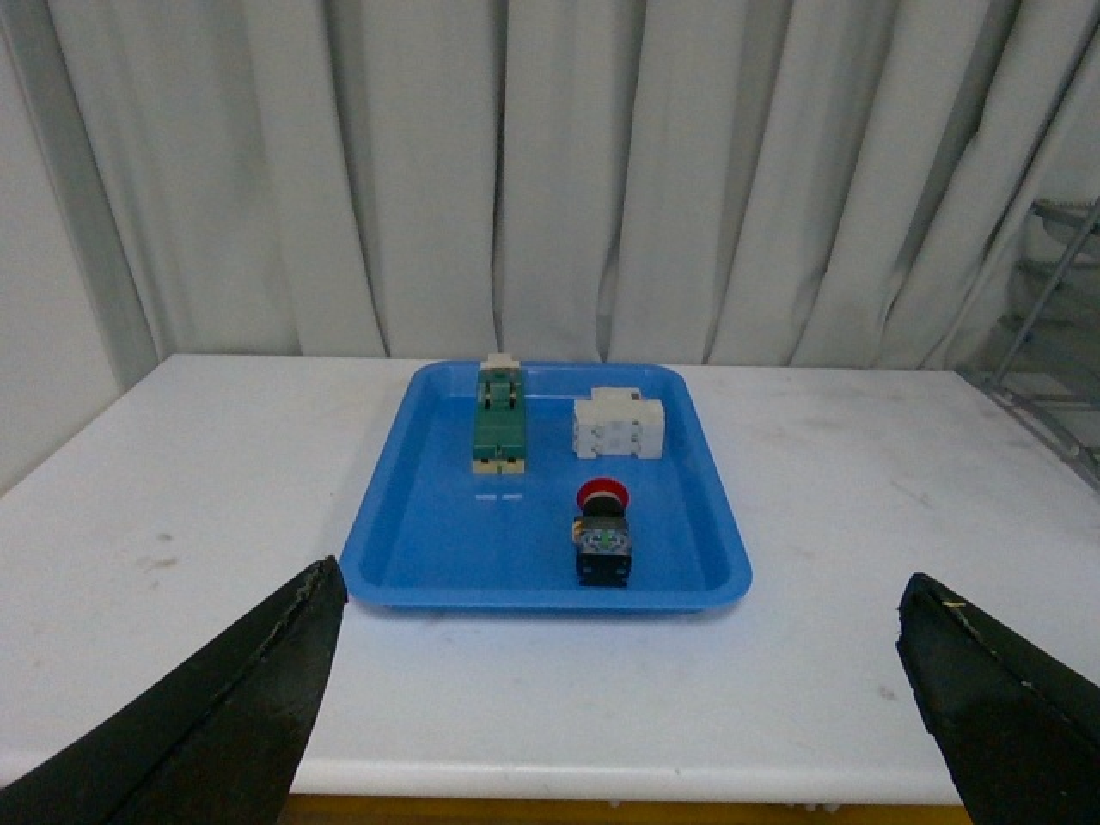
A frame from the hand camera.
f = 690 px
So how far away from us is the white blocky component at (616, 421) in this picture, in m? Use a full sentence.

The distance between the lens and the white blocky component at (616, 421) is 0.574 metres.

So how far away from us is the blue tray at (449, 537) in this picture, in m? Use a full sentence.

The distance between the lens and the blue tray at (449, 537) is 0.500 metres.

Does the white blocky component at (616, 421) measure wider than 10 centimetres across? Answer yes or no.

no

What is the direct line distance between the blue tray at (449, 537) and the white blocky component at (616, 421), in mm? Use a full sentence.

Measured point to point, the blue tray at (449, 537) and the white blocky component at (616, 421) are 170 millimetres apart.

